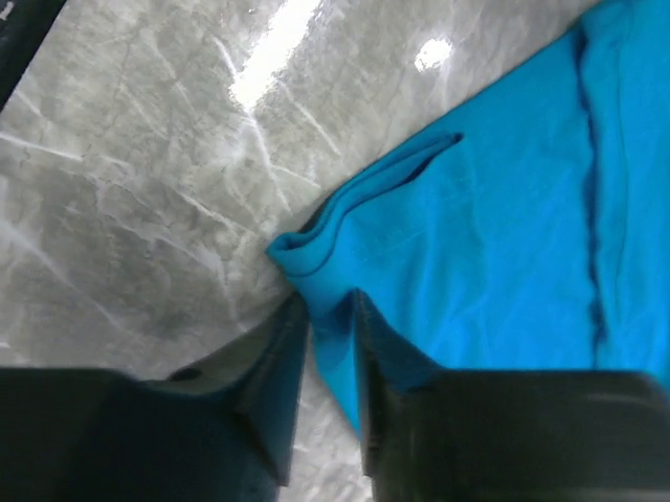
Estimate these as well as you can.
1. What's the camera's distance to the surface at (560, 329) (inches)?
8.9
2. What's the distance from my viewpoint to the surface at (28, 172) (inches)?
4.0
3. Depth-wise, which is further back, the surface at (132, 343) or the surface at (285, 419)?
surface at (132, 343)
